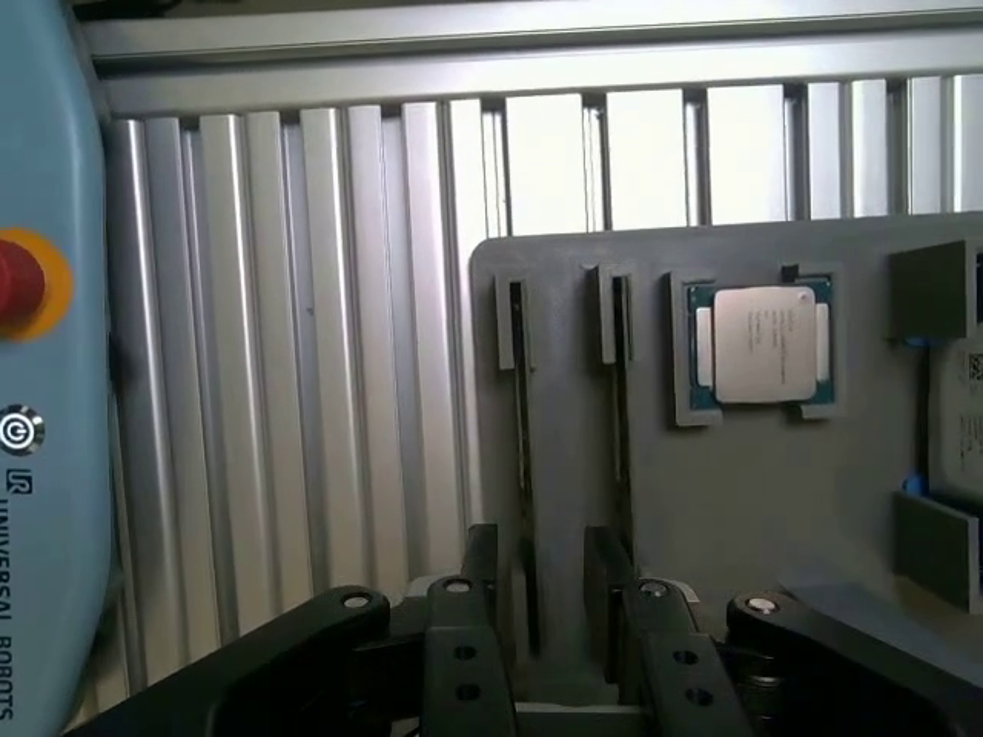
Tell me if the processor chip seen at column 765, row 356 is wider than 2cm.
Yes
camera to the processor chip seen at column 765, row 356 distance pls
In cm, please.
About 22.0cm
